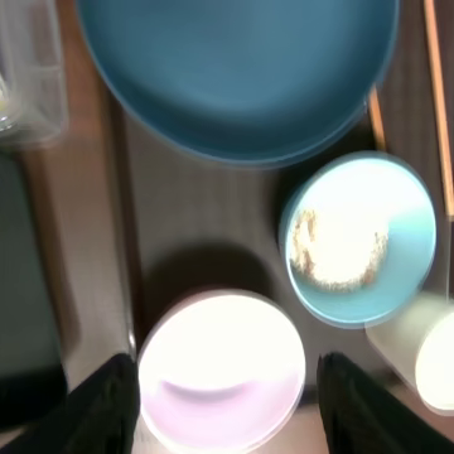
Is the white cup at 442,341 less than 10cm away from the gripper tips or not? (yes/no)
no
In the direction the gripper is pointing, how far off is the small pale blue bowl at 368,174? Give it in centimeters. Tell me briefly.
About 22cm along the axis.
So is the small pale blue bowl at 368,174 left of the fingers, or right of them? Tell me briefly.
Right for the small pale blue bowl at 368,174.
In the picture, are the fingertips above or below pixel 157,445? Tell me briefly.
The fingertips appear above pixel 157,445 in the picture.
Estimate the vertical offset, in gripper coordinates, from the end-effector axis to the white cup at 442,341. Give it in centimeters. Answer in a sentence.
It's 12cm down.
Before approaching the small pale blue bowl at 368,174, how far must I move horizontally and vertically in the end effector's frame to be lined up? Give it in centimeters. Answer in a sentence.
You'd move 11cm right and 3cm down.
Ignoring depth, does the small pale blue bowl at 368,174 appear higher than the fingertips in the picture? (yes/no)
Yes.
